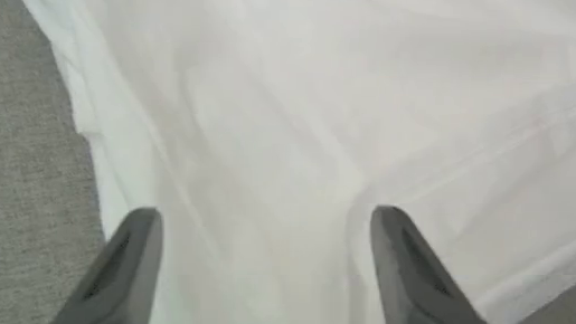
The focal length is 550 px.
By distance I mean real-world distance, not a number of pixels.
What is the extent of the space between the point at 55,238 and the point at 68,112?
44 mm

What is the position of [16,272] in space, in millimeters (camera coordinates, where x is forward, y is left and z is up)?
(155, 76, -31)

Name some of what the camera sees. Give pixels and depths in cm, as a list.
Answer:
- garment (357, 69): 21.4 cm

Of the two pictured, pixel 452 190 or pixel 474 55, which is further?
pixel 474 55

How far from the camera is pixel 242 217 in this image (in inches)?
6.64

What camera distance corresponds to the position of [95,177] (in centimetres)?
17.4

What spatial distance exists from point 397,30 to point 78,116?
13.0 centimetres

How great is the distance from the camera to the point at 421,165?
0.200 meters

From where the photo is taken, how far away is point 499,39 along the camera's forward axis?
0.817ft

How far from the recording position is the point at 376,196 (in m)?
0.187

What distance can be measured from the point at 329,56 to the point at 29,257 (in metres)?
0.125

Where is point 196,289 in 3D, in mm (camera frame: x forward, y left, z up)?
(153, 25, -35)

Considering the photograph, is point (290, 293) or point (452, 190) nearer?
point (290, 293)

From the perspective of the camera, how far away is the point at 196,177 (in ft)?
0.555

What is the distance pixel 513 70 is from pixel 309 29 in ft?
0.313

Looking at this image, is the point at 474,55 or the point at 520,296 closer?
the point at 520,296

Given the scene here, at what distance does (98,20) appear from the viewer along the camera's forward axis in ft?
0.581

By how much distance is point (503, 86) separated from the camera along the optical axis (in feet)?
0.771
